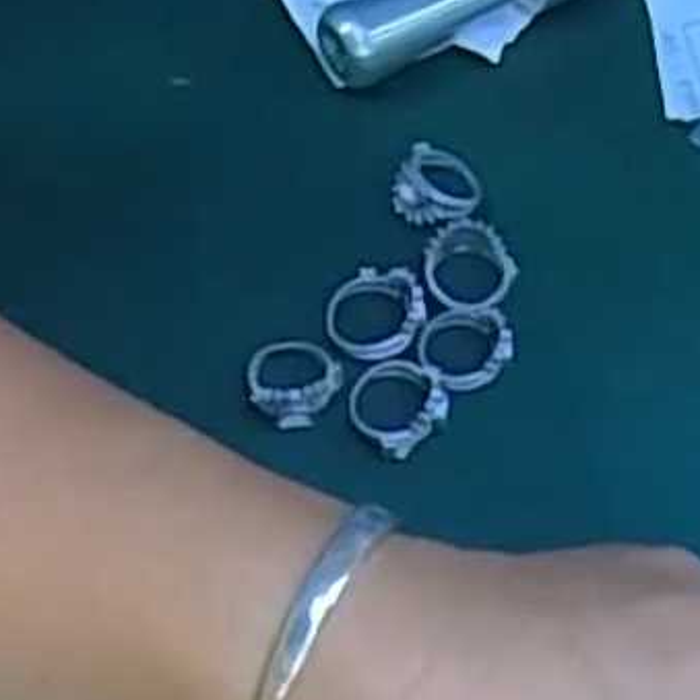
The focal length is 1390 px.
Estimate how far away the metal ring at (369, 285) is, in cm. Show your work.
Edge pixels: (325, 314), (426, 314)
True size ≈ 2.4 cm
Size in pixels = 426 - 325 = 101 px
Distance from the camera = focal length · true size / size in pixels = 1390 · 2.4 / 101 = 33.0 cm
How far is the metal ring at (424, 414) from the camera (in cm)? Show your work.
Edge pixels: (366, 439), (434, 372)
True size ≈ 2.2 cm
Size in pixels = √((434 - 366)² + (439 - 372)²) = 95 px
Distance from the camera = focal length · true size / size in pixels = 1390 · 2.2 / 95 = 32.2 cm
